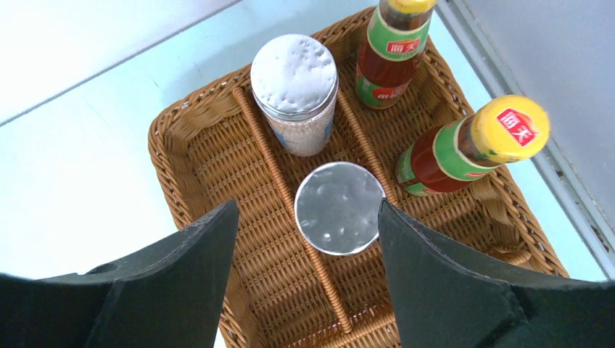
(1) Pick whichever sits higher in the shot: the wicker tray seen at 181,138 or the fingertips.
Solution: The wicker tray seen at 181,138.
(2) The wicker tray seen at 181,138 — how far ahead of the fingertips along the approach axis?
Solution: 16.2 cm.
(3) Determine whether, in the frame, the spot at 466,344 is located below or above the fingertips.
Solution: Below.
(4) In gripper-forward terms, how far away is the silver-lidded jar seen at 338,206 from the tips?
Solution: 2.2 cm.
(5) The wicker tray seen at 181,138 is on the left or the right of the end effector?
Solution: Left.
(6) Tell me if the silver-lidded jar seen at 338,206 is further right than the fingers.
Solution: Yes.
